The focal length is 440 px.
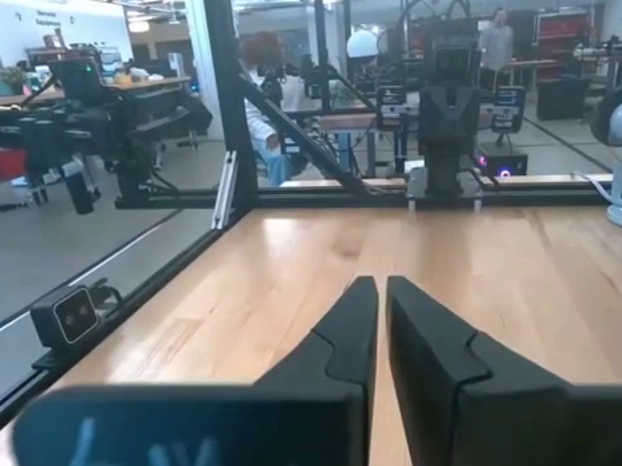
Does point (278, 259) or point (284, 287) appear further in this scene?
point (278, 259)

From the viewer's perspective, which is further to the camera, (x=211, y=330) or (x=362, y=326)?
(x=211, y=330)

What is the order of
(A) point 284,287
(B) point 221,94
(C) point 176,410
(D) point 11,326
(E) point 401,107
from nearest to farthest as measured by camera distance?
1. (C) point 176,410
2. (A) point 284,287
3. (E) point 401,107
4. (B) point 221,94
5. (D) point 11,326

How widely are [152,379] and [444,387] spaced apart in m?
0.37

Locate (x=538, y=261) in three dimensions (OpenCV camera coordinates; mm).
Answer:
(278, 35, 514)

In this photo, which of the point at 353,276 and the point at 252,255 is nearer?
the point at 353,276

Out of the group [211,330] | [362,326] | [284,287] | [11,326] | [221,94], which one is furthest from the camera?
[11,326]

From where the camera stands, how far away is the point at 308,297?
0.49m

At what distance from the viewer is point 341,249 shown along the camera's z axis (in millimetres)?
606

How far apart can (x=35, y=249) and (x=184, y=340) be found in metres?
2.83

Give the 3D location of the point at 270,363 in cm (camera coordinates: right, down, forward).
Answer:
(-3.5, 11.5, 38.9)

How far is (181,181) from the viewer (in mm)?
930

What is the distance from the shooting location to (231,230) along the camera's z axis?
0.72m

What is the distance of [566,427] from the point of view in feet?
0.12

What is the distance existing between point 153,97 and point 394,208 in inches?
20.36

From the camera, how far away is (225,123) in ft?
2.47

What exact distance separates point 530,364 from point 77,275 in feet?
8.63

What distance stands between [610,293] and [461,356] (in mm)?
470

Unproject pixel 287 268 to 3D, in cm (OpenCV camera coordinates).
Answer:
(-2.9, 4.5, 56.6)

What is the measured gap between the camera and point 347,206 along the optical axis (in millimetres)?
775

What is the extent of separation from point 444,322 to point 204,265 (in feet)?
1.80

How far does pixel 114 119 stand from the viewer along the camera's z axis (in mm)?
773

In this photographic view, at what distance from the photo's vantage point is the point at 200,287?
1.773ft
